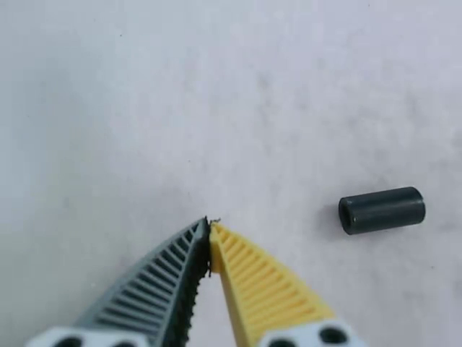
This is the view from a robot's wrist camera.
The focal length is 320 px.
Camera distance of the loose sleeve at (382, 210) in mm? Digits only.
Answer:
154
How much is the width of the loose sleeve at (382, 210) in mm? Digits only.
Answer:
18
